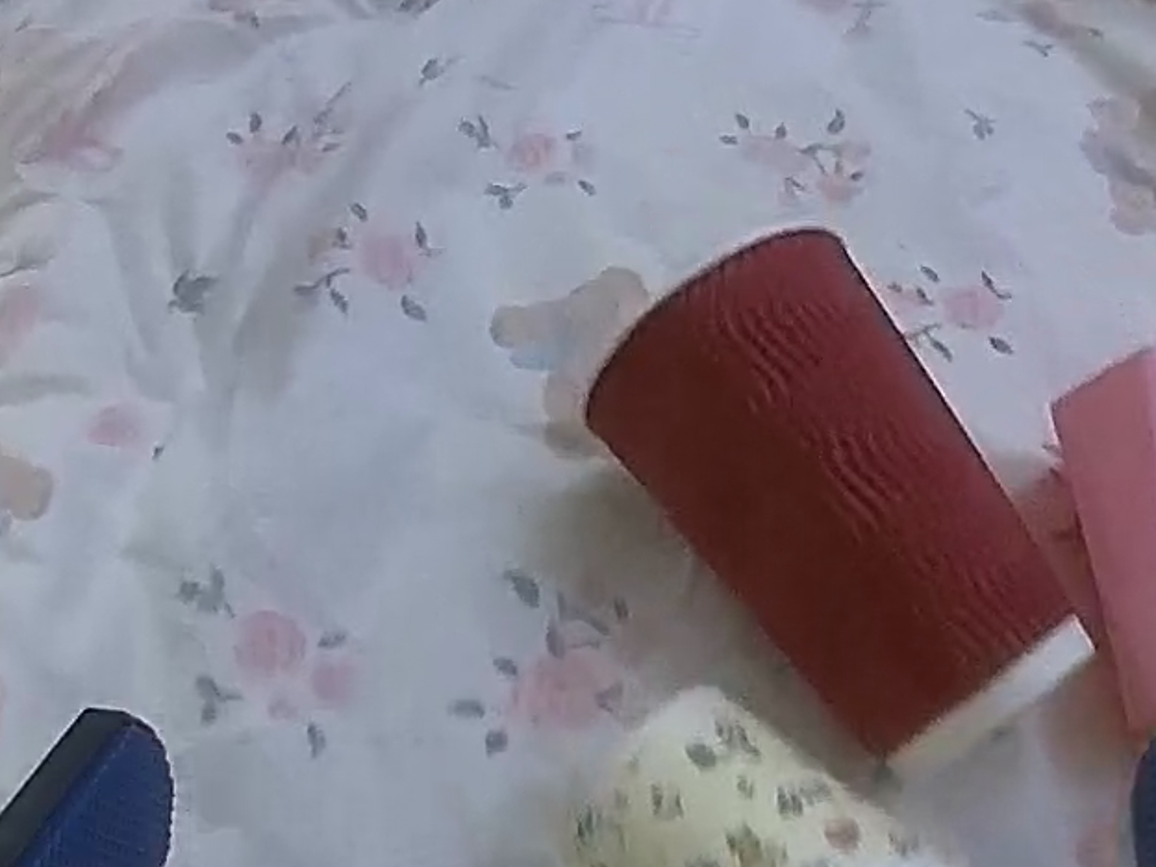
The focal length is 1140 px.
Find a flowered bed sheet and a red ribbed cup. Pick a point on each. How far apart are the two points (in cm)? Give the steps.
Flowered bed sheet: pixel (410, 34), depth ≈ 42.9 cm
Red ribbed cup: pixel (769, 402), depth ≈ 26.6 cm
Offset across the image ≈ 19.0 cm
Depth offset = 42.9 - 26.6 = 16.3 cm
Straight-line distance = √(offset across the image² + depth offset²) = √(19.0² + 16.3²) = 25.0 cm
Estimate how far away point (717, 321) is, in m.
0.269
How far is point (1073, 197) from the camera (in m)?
0.411
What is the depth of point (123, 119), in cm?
38.0
